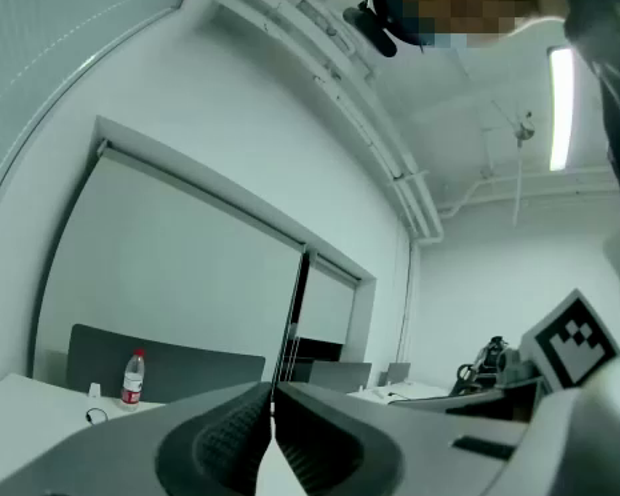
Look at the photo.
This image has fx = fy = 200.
(1) How much farther from the camera is point (379, 172) than point (275, 126), in m? Reply in plain English.
Solution: Around 1.01 m deeper.
(2) How much farther from the camera is point (358, 240) than point (236, 238), in m? Reply in plain English.
Solution: Around 0.67 m deeper.
(3) How much farther from the camera is point (292, 146) than point (186, 419), in m? Reply in plain English.
Solution: Around 1.24 m deeper.
(4) If I drew a straight line from point (186, 419) to point (236, 238), how long would it be, in m? Reply in plain English.
Solution: It's about 1.06 m.
